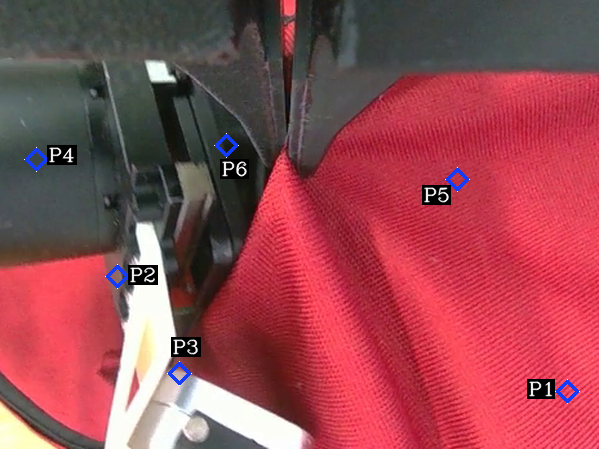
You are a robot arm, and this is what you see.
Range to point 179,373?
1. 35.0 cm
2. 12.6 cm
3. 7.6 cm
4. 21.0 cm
2.
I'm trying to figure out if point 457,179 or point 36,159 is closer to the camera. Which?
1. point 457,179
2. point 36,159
2.
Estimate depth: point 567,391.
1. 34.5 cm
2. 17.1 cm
2.
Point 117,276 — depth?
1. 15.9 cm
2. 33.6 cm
1.
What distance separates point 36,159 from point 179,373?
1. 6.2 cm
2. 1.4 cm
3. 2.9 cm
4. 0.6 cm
1.
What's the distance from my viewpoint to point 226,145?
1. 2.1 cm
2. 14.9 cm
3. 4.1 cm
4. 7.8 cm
2.
